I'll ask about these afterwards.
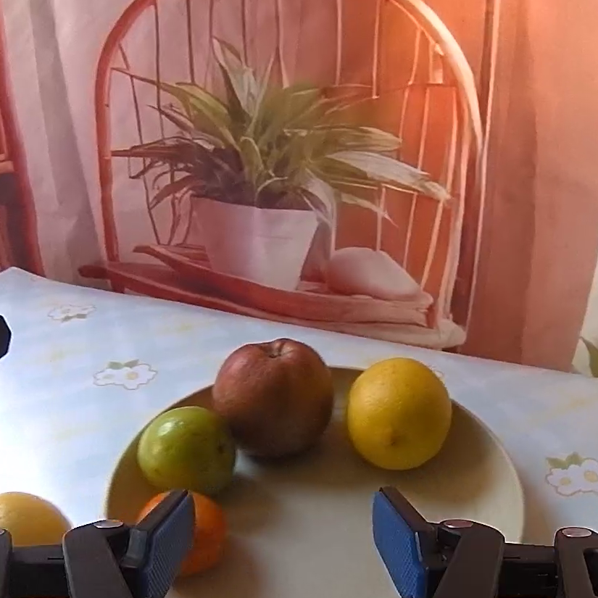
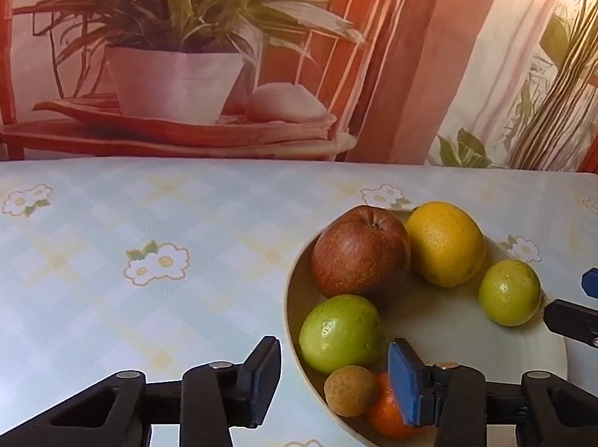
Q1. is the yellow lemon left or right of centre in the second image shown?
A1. right

